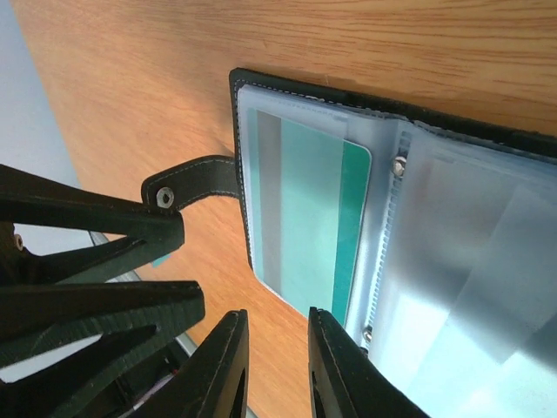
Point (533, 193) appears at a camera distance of 6.5 cm.
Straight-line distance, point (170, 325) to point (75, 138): 41.4 cm.
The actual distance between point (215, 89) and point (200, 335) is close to 26.6 cm.
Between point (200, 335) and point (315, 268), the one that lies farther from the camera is point (200, 335).
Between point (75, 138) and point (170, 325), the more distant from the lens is point (75, 138).
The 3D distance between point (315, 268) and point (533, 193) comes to 8.0 cm.
